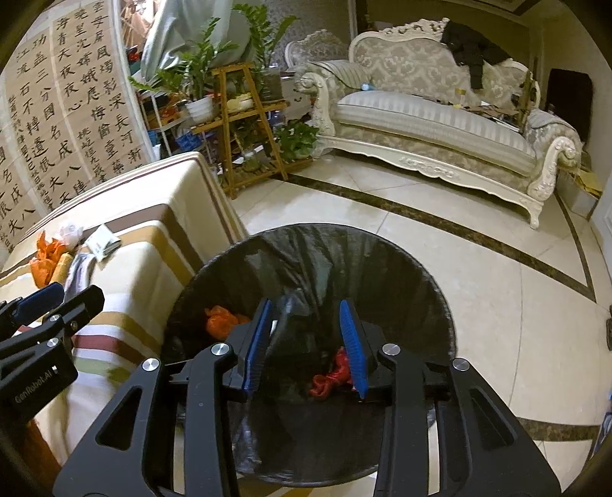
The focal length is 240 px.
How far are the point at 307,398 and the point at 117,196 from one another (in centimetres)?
38.8

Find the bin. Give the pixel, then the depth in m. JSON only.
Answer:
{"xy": [306, 268], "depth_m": 0.278}

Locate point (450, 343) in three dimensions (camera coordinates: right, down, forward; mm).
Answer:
(119, 81, 159)

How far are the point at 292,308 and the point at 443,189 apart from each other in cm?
138.0

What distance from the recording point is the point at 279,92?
1.109 metres

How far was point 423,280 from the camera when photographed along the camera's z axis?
0.701 ft

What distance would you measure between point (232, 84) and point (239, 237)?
3.375ft

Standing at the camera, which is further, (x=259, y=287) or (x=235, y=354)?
(x=259, y=287)

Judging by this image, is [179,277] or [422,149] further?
[422,149]

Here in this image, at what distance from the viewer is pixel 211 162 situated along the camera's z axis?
1.469 meters

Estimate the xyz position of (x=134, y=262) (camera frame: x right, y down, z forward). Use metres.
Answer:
(-0.151, 0.013, 0.166)

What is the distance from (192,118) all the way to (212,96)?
174 millimetres

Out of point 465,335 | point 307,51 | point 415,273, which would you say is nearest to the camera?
point 415,273

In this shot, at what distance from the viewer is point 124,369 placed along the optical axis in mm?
110

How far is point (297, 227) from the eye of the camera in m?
0.282

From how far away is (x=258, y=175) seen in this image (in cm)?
139.9

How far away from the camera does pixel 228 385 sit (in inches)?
2.45

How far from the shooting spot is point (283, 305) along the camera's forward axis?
0.872ft
